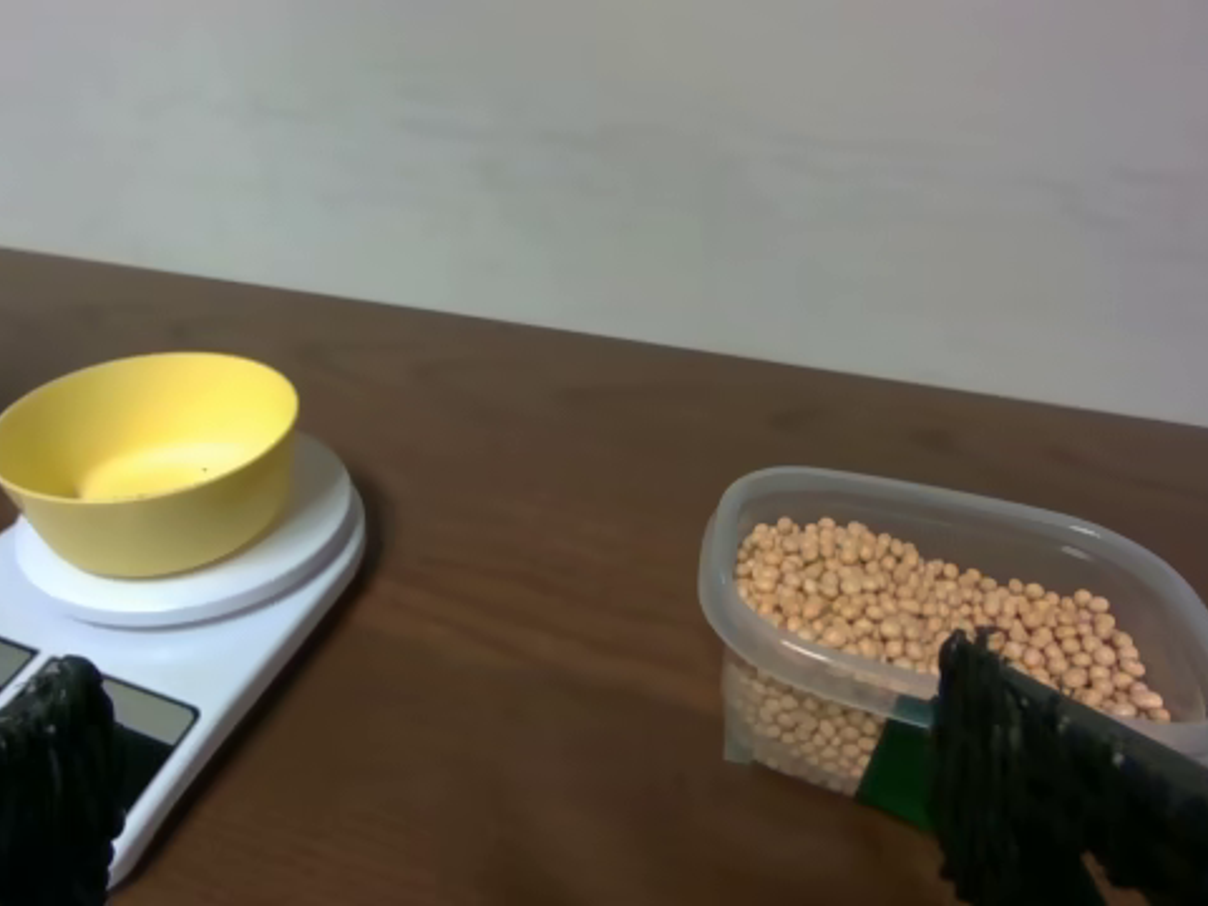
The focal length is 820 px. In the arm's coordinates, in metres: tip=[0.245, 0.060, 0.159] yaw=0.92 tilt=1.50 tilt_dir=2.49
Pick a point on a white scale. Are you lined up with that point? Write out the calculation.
White scale: at (190, 637)
Where the gripper would land if lowered vertically: below the image
Offset right in the image ≈ -0.119 m
Offset up in the image ≈ 0.168 m
Image right, in the arm's axes = (cos(yaw), sin(yaw)) = (cos(0.92), sin(0.92)) = (0.606, 0.796)
Image up, in the arm's axes = (-sin(yaw), cos(yaw)) = (-0.796, 0.606)
Move = offset right × image right + offset up × image up = -0.119 × (0.606, 0.796) + 0.168 × (-0.796, 0.606) = (-0.206, 0.007) m
Goal = tip + move = (0.245, 0.060) + (-0.206, 0.007) = (0.039, 0.067) m
Length of the move = √((-0.206)² + 0.007²) = 0.206 m
Lined up (within 0.02 m)? 0.206 ≥ 0.02, so no
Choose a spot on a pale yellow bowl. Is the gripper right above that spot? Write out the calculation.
Pale yellow bowl: at (139, 454)
Where the gripper would land if lowered vertically: below the image
Offset right in the image ≈ -0.167 m
Offset up in the image ≈ 0.254 m
Image right, in the arm's axes = (cos(yaw), sin(yaw)) = (cos(0.92), sin(0.92)) = (0.606, 0.796)
Image up, in the arm's axes = (-sin(yaw), cos(yaw)) = (-0.796, 0.606)
Move = offset right × image right + offset up × image up = -0.167 × (0.606, 0.796) + 0.254 × (-0.796, 0.606) = (-0.303, 0.021) m
Goal = tip + move = (0.245, 0.060) + (-0.303, 0.021) = (-0.058, 0.081) m
Length of the move = √((-0.303)² + 0.021²) = 0.304 m
Lined up (within 0.02 m)? 0.304 ≥ 0.02, so no
